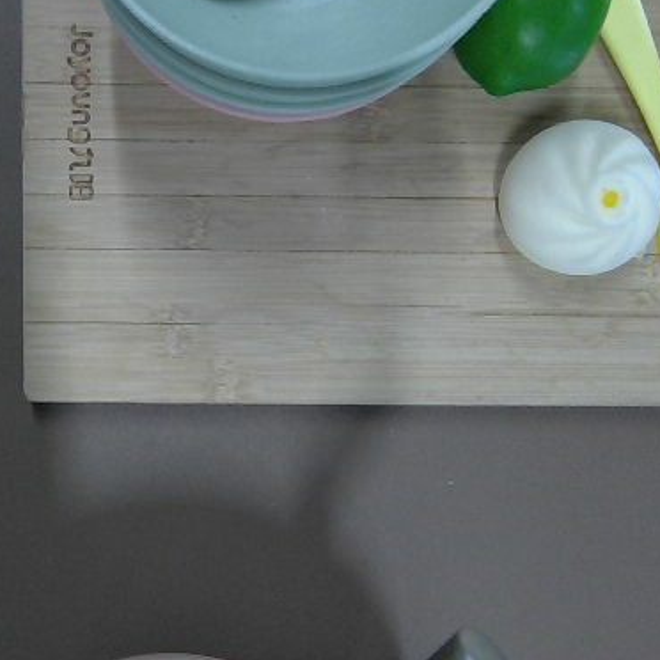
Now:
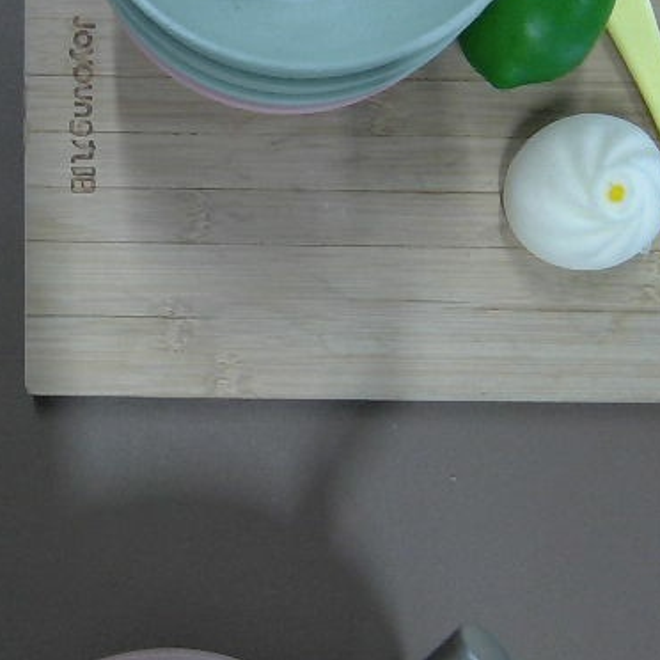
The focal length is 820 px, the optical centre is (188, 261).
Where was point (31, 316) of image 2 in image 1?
[29, 323]
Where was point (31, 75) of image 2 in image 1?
[29, 83]
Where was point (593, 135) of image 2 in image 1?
[587, 141]
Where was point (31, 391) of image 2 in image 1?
[29, 397]
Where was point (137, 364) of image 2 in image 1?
[136, 370]
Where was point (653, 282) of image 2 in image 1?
[648, 287]
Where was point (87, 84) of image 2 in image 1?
[85, 92]
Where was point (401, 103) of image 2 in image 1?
[397, 110]
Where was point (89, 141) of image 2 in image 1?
[87, 148]
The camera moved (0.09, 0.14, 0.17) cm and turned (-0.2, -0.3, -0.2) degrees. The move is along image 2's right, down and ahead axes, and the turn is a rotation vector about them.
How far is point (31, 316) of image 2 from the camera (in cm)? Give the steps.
Same point in image 1: (29, 323)
Lens distortion: small
With the camera's turn undone = (29, 323) rotated by (0.2, 0.3, 0.2) degrees = (33, 320)
Parallax in y = 320 − 316 = 4 px, too small to triangulate
Depth by eye ≈ 33.6 cm
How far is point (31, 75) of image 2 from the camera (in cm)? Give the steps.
Same point in image 1: (29, 83)
Lens distortion: small
With the camera's turn undone = (29, 83) rotated by (0.2, 0.3, 0.2) degrees = (34, 80)
Parallax in y = 80 − 75 = 5 px, too small to triangulate
Depth by eye ≈ 33.1 cm
